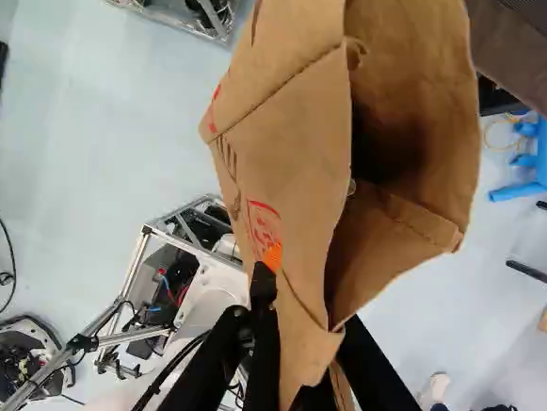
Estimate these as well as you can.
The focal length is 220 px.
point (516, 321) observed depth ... 4.2 feet
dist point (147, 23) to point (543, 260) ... 7.9 feet
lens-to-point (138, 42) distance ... 3.4 feet
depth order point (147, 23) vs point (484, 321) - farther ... point (484, 321)
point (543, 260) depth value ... 3.9 feet
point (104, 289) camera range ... 4.3 feet
